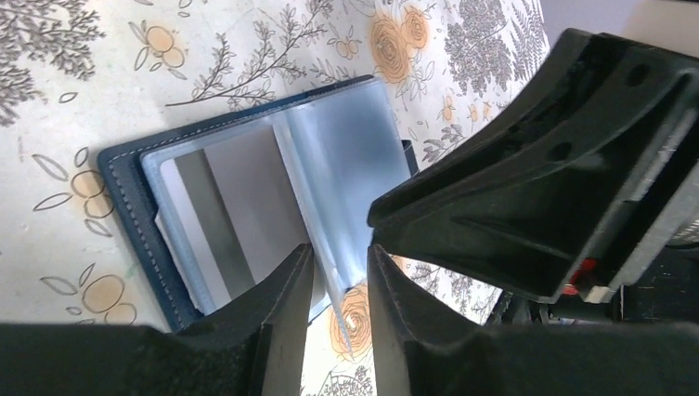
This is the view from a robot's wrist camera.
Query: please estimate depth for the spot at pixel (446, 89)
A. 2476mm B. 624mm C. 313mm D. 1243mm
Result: C
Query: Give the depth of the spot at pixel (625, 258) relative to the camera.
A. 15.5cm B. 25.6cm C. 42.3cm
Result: A
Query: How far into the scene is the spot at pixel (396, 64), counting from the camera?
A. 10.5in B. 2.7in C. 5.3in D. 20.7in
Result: A
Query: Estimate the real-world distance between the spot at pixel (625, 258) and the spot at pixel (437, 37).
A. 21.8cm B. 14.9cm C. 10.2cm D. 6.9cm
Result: A
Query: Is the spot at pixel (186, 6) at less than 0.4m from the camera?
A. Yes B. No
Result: A
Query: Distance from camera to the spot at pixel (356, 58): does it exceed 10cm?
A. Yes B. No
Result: A
